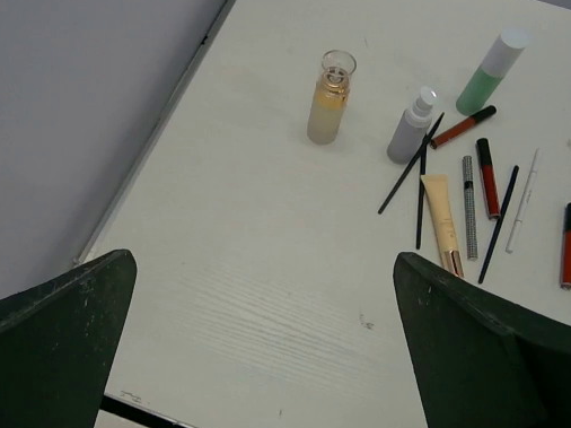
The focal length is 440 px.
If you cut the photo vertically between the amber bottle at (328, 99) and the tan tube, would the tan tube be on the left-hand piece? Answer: no
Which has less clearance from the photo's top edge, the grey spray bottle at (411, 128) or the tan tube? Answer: the grey spray bottle
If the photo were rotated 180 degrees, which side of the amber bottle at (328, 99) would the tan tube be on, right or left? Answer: left
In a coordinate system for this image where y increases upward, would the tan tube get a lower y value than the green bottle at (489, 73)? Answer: yes
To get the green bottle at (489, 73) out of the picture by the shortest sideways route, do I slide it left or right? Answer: right
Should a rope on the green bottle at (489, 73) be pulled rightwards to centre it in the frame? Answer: no
